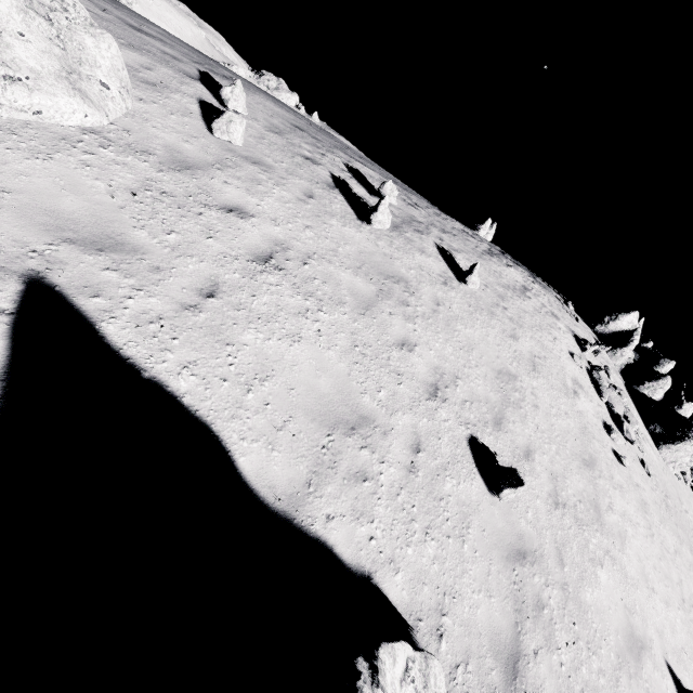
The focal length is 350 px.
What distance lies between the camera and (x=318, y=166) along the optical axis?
9570 millimetres

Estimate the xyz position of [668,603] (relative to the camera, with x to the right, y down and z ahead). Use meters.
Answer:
(8.66, 6.91, 9.31)

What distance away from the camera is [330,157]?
10586mm

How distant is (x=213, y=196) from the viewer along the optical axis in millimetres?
6148

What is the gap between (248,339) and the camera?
16.2ft

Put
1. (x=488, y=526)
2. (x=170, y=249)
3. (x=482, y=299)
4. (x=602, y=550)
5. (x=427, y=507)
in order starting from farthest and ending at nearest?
(x=482, y=299) → (x=602, y=550) → (x=488, y=526) → (x=427, y=507) → (x=170, y=249)

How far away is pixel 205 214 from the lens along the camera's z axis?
18.9ft

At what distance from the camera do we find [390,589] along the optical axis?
14.3ft

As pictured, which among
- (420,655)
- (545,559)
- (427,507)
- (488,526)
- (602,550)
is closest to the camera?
(420,655)

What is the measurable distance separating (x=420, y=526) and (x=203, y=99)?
9.79 m

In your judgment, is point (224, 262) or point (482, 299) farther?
point (482, 299)

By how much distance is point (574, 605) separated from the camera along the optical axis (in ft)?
21.2

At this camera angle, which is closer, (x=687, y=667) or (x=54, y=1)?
(x=54, y=1)

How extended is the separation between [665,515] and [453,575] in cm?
1374

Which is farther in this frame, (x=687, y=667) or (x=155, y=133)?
(x=687, y=667)

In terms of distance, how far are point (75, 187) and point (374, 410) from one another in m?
5.28

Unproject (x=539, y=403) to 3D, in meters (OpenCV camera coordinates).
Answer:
(5.55, 1.63, 9.95)

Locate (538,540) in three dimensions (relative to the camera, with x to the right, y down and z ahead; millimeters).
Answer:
(3753, 3795, 6766)

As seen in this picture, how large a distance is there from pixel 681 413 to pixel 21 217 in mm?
30455

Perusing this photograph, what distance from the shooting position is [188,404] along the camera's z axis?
13.1 ft

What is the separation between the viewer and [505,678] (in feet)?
15.6

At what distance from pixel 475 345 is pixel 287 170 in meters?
6.39

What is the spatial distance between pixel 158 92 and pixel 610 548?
14.5 meters
